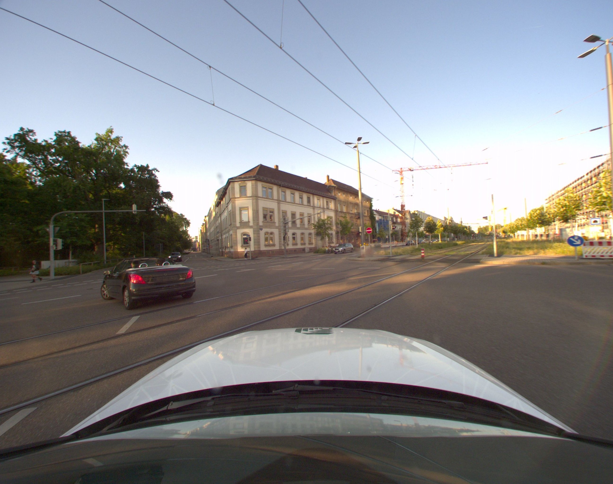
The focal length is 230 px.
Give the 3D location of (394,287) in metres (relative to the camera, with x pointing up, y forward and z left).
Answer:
(-1.47, 7.28, -2.66)

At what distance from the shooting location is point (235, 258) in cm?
3539

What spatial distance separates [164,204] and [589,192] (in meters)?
47.5

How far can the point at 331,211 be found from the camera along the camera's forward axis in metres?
52.8

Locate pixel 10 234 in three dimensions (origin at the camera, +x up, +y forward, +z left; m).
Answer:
(0.61, 23.27, 30.50)

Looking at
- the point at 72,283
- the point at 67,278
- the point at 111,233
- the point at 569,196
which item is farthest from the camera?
the point at 111,233

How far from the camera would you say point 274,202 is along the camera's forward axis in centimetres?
3831

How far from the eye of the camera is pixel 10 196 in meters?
26.6

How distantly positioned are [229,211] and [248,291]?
32.9 m

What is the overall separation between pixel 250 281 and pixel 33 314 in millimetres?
6312

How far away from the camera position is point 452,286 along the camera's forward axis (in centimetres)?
708

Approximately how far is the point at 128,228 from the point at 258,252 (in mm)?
20682

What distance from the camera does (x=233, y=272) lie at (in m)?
14.9

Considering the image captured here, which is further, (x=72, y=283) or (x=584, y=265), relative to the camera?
(x=72, y=283)

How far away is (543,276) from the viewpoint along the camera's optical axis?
824 cm

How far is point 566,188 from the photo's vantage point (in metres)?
24.0

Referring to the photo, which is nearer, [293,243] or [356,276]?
[356,276]

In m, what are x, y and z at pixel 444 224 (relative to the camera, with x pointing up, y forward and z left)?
(3.35, 48.99, -28.60)

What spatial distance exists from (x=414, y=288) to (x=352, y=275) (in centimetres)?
353

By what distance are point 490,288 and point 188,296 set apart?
8709mm

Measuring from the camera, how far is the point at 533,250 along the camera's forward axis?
1753cm

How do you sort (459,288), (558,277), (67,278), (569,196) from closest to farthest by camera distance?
(459,288)
(558,277)
(67,278)
(569,196)

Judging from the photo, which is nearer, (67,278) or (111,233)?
(67,278)
